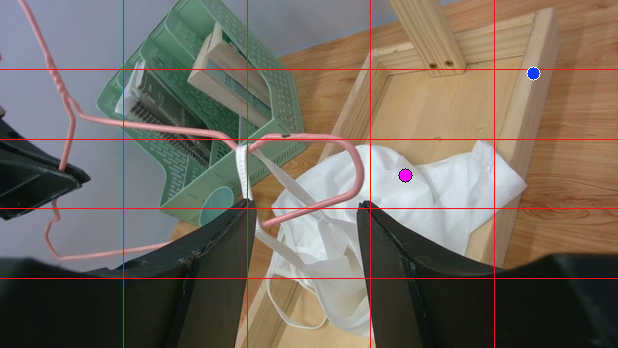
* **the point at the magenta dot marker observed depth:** 355 mm
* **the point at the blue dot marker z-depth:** 298 mm
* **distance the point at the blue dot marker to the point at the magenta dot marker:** 157 mm
